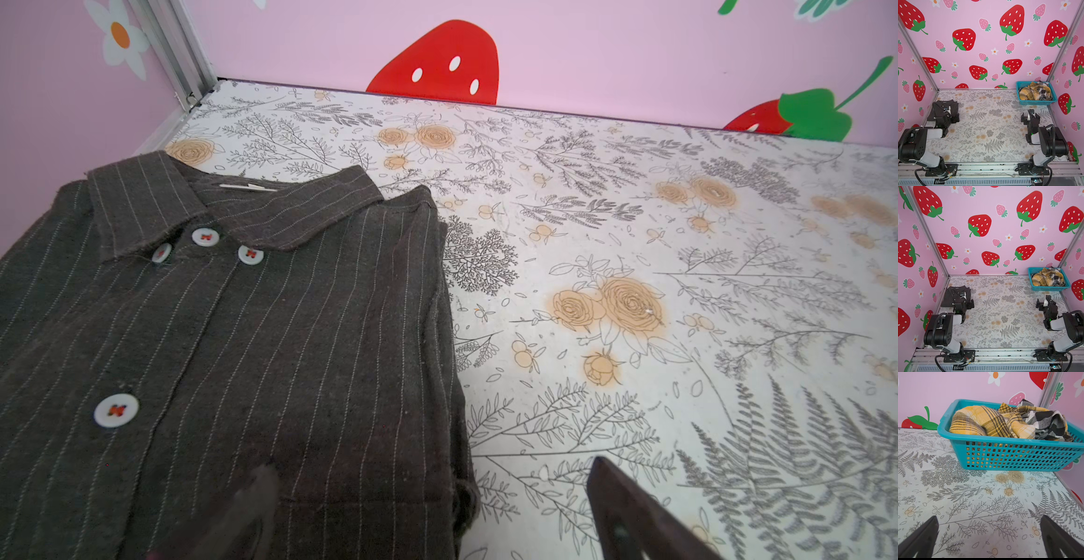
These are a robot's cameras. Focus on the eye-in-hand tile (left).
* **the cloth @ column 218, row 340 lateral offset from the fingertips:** 9.3 cm to the left
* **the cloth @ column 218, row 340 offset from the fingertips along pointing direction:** 5.3 cm
